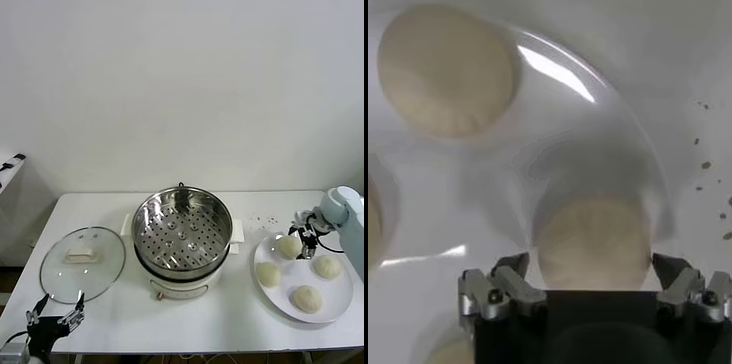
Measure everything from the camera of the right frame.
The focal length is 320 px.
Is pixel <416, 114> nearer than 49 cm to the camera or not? yes
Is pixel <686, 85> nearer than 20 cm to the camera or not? no
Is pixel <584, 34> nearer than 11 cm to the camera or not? no
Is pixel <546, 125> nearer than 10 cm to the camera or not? no
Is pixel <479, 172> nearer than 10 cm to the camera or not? no
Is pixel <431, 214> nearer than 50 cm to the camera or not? yes
